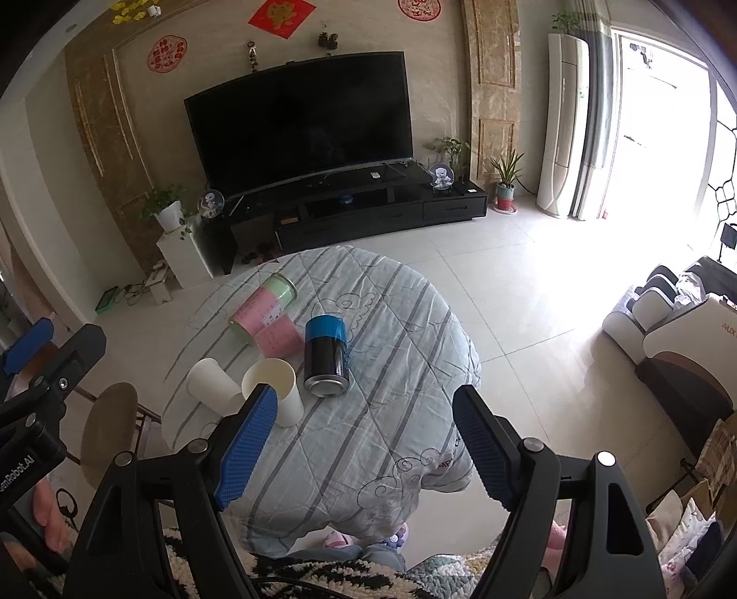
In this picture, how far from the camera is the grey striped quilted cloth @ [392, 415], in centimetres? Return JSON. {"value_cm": 37.3}
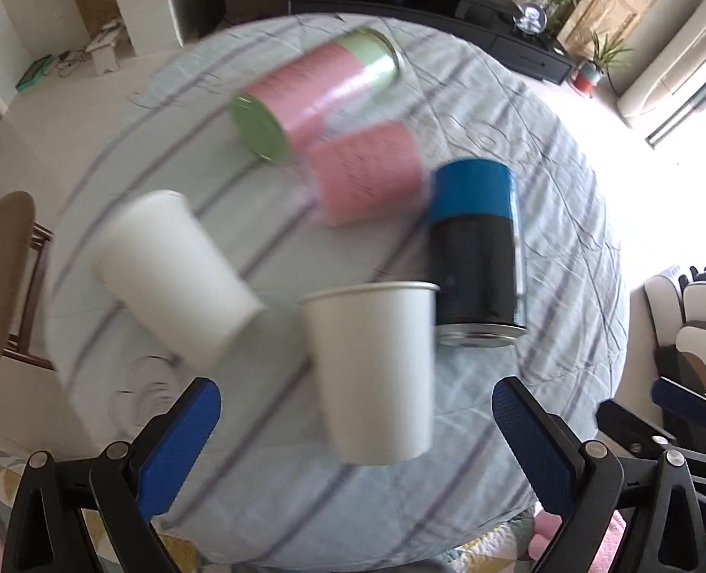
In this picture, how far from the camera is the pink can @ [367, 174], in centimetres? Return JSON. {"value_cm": 18.5}
